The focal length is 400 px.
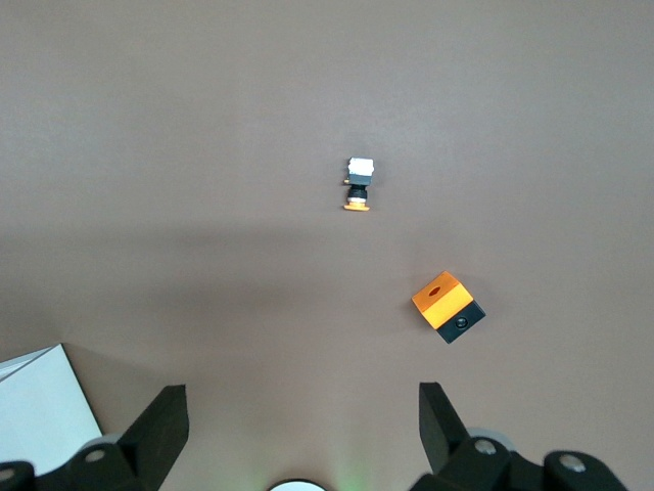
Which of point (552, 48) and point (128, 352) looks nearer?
point (552, 48)

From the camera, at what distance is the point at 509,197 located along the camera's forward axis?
2.000ft

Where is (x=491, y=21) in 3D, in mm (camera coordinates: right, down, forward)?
(231, -322, 561)

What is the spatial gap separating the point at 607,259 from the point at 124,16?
2.689 feet

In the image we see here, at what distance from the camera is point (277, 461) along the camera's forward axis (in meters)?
0.699

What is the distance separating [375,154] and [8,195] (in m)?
0.569

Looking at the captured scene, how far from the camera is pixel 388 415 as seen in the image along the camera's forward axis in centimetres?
68.2

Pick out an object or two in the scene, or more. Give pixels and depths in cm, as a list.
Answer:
- button (359, 183): 58.4 cm

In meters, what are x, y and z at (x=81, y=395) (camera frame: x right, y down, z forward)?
(-0.414, 0.247, 0.653)

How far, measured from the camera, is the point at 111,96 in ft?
1.903

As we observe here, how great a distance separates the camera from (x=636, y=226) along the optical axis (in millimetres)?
618

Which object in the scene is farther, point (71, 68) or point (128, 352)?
point (128, 352)

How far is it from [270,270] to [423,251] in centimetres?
24.5

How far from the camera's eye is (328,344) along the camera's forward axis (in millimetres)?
655

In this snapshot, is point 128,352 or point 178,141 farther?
point 128,352

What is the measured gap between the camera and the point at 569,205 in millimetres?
612

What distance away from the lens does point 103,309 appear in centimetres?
64.1

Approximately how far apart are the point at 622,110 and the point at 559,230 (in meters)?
0.196
